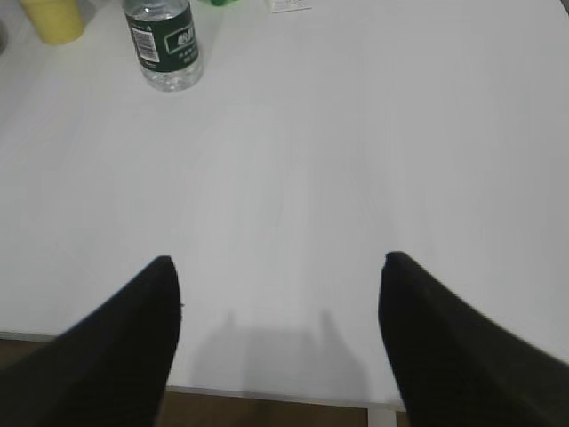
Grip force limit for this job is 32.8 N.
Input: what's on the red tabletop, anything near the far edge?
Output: Tabletop is white/grey, not red; a few items are there.
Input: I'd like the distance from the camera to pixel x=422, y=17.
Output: about 18.6 in
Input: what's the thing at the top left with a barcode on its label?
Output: It's a clear plastic bottle with a dark green label.
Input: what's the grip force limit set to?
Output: The grip force limit is 32.8 N.
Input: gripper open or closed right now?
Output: The gripper is open, with a clear gap between its two fingers.
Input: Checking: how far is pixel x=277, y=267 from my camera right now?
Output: about 12.1 in
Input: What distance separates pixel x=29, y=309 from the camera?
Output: about 11.6 in
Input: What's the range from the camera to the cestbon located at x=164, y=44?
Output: about 15.2 in
